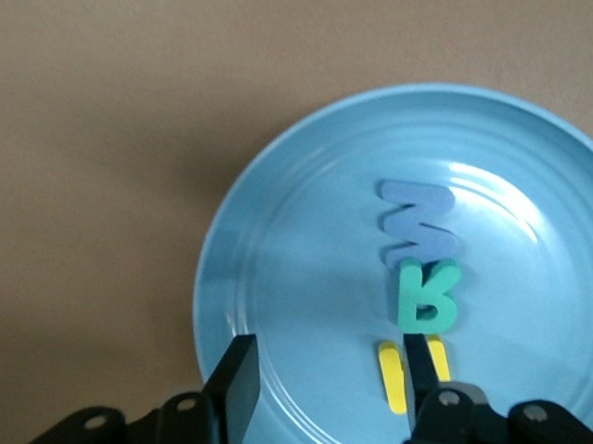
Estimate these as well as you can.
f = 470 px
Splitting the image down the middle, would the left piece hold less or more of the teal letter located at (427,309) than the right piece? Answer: less
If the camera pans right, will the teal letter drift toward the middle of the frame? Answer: yes
